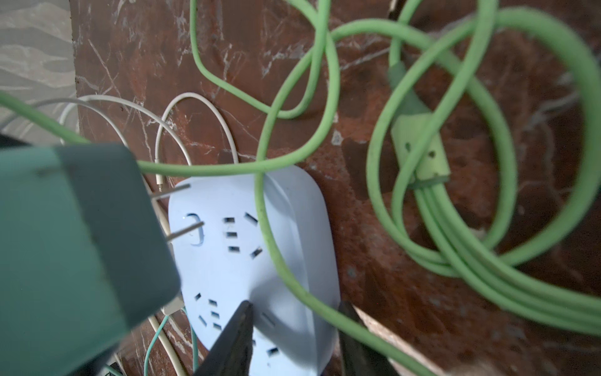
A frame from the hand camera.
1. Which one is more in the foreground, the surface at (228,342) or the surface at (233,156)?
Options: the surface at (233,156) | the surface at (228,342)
the surface at (228,342)
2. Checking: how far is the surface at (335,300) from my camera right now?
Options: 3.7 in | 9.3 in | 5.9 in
3.7 in
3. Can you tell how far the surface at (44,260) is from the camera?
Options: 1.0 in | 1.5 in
1.5 in
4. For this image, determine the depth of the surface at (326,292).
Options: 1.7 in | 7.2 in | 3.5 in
3.5 in
